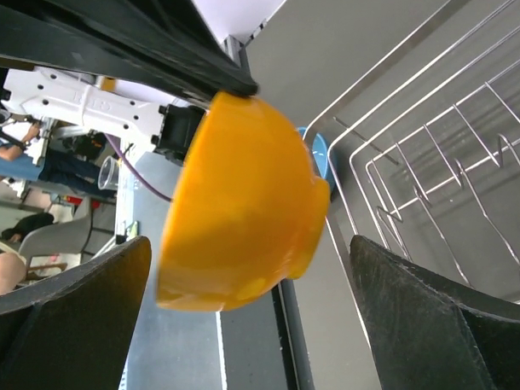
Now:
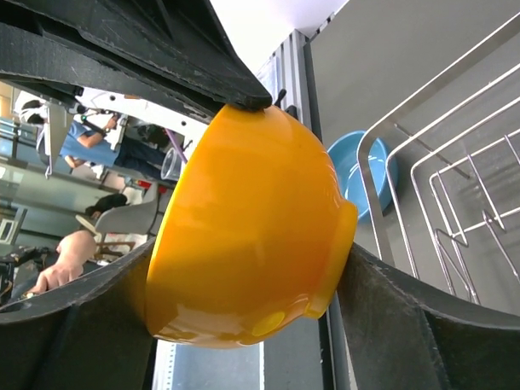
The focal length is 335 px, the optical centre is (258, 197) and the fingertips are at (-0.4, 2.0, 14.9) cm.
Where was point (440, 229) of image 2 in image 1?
[380, 207]
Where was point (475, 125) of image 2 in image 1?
[399, 116]
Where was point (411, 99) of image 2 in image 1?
[345, 95]
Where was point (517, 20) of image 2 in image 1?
[428, 25]
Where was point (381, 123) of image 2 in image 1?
[320, 118]
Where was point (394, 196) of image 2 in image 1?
[337, 183]
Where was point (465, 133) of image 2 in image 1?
[392, 124]
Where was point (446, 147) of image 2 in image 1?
[377, 137]
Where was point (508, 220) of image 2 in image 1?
[432, 196]
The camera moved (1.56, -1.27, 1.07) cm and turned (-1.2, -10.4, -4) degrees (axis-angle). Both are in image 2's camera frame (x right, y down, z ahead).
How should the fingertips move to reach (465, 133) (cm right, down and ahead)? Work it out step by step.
In image 1: (392, 124)
Lens distortion: small, but there's too little parallax to triangulate reliably
Depth by eye ≈ 30.2 cm
Right of the camera ≈ 19.0 cm
Down from the camera ≈ -5.8 cm
From the fingertips = (right, down, depth) − fingertips = (19.0, -5.8, 30.2) − (-0.4, 2.0, 14.9) = (19.4, -7.8, 15.3) cm
Between the fingers? no
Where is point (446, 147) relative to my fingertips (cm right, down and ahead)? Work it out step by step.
In image 1: (377, 137)
Lens distortion: small, but there's too little parallax to triangulate reliably
Depth by eye ≈ 31.2 cm
Right of the camera ≈ 17.7 cm
Down from the camera ≈ -4.7 cm
From the fingertips = (right, down, depth) − fingertips = (17.7, -4.7, 31.2) − (-0.4, 2.0, 14.9) = (18.1, -6.7, 16.3) cm
Between the fingers? no
